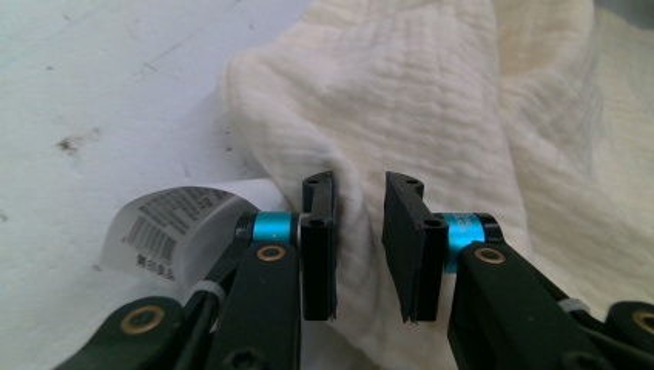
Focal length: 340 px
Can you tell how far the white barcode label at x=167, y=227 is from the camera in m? 0.080 metres.
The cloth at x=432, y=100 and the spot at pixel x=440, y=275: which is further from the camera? The cloth at x=432, y=100.
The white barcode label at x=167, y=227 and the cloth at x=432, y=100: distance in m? 0.088 metres.
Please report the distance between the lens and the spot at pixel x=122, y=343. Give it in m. 0.051 metres.
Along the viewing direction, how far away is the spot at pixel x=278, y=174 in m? 0.099 metres.
